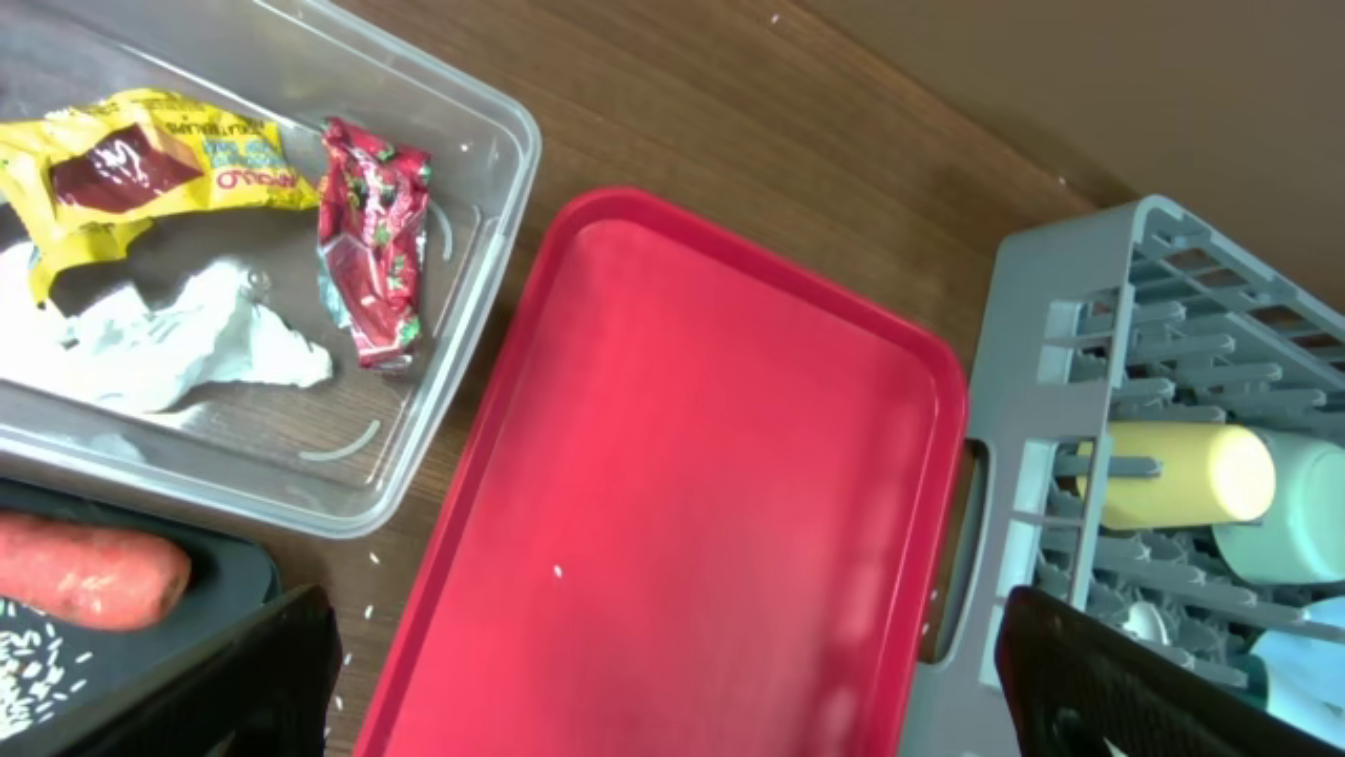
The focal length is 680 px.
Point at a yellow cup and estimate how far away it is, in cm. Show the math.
Position in the image: (1211, 486)
Opposite edges: (1188, 423), (1188, 524)
Size in the image = 524 - 423 = 101 px
Actual size ≈ 6.2 cm
Depth = focal length · actual size / size in the image = 680 · 6.2 / 101 = 41.7 cm
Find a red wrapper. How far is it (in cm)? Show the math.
Position in the image: (375, 181)
Opposite edges: (362, 367), (377, 137)
Size in the image = √((377 - 362)² + (367 - 137)²) = 230 px
Actual size ≈ 11.0 cm
Depth = focal length · actual size / size in the image = 680 · 11.0 / 230 = 32.5 cm
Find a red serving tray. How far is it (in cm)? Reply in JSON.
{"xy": [665, 608], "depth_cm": 37.9}
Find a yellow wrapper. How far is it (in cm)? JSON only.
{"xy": [141, 156], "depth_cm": 26.9}
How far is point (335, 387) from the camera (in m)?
0.331
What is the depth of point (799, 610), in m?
0.410
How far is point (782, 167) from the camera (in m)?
0.444
